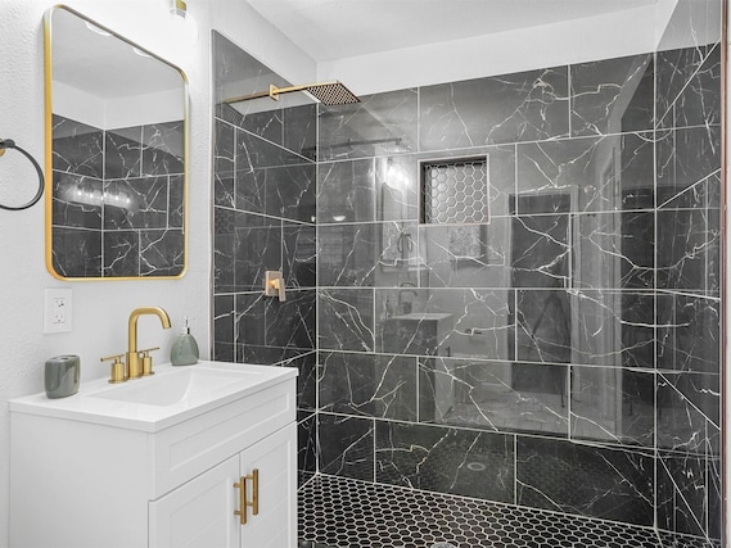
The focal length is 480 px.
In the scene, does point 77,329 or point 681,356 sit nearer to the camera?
point 77,329

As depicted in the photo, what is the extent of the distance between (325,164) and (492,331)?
1436 millimetres

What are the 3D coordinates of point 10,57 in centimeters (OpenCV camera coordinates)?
(-100, -61, 137)

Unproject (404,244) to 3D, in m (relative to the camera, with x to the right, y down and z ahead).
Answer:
(0.23, -0.17, 2.81)

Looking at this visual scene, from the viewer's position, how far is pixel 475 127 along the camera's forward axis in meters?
2.66

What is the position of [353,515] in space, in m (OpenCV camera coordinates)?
(-0.06, 1.25, 2.49)

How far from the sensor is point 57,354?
149cm

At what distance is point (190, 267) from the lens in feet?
6.72

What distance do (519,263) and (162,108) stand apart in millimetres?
1864

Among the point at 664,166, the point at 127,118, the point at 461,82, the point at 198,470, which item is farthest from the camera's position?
the point at 461,82

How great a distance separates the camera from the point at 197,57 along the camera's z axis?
2086 mm

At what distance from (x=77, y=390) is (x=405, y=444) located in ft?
6.13

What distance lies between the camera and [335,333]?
9.79 feet

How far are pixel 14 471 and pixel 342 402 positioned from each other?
184 centimetres

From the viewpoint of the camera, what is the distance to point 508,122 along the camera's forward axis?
8.52ft

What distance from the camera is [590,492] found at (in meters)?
2.44

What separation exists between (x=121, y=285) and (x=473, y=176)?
1.89 m

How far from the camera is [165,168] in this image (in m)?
1.91

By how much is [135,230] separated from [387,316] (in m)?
1.51

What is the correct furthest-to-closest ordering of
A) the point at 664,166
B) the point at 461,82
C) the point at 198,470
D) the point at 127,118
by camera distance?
1. the point at 461,82
2. the point at 664,166
3. the point at 127,118
4. the point at 198,470

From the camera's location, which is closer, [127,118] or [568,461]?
[127,118]

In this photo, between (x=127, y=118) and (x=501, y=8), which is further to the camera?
(x=501, y=8)

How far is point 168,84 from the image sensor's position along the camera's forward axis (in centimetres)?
193
